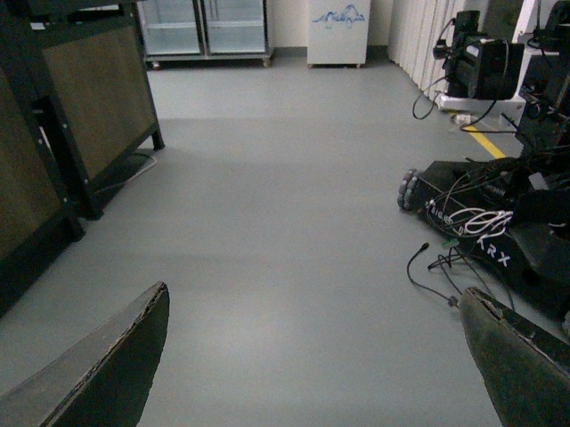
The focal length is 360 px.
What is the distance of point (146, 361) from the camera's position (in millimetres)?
84

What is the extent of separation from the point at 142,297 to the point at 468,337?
0.09 m

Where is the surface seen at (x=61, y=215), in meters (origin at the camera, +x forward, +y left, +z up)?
(1.115, 0.708, 0.007)

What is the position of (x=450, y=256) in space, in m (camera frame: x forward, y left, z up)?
(0.983, -0.459, -0.108)

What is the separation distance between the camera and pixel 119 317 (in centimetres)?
8.0

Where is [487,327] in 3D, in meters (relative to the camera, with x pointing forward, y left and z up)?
(0.086, -0.049, -0.027)

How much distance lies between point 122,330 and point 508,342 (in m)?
0.09

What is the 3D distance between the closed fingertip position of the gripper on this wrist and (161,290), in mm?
41

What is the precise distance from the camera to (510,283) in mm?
850

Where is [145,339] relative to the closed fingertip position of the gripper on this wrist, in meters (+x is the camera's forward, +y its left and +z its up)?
(-0.017, 0.041, -0.006)

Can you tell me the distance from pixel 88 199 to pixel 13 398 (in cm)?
132.2

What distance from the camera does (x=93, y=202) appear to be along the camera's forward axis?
1239mm

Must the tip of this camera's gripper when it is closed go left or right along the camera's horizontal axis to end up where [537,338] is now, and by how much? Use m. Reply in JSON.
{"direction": "right", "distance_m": 0.046}

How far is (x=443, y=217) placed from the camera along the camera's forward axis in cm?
98.9

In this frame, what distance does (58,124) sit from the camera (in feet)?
3.57

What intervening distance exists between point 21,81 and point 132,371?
3.949 ft

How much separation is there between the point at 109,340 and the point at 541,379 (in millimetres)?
88

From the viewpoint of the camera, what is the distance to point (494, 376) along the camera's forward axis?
0.08m

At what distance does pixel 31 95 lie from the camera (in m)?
1.01

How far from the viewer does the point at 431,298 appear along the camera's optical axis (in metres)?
0.88
